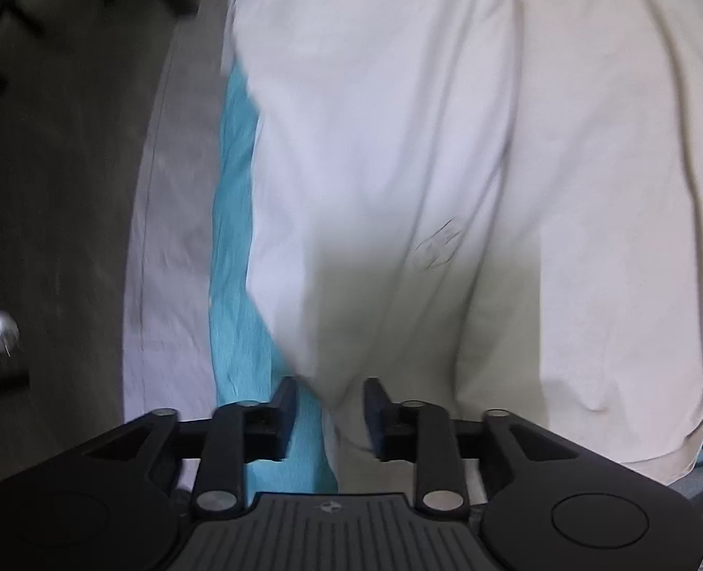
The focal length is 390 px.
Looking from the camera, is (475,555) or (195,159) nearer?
(475,555)

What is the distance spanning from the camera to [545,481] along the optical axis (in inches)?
2.40

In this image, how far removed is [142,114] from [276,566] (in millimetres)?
984

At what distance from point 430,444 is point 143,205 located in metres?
0.891

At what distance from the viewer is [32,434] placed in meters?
0.756

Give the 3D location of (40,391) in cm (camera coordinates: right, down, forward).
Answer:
(-84.0, 28.4, 76.4)

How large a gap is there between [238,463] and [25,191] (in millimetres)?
1190

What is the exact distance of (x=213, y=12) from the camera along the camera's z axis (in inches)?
30.00

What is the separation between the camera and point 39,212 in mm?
777

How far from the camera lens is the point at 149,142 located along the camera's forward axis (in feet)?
2.547

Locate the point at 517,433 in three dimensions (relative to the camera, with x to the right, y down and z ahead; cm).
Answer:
(4.3, 3.7, 8.7)

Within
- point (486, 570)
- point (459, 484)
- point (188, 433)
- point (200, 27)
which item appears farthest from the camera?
point (200, 27)

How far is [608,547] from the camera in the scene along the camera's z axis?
4.0 cm

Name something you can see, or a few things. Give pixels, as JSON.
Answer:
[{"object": "teal sheet", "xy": [237, 245]}, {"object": "white T-shirt", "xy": [431, 142]}]

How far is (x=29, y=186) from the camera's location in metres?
0.782

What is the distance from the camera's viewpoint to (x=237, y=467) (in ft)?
0.226

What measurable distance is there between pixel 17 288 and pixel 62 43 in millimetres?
799

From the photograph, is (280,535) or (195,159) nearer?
(280,535)
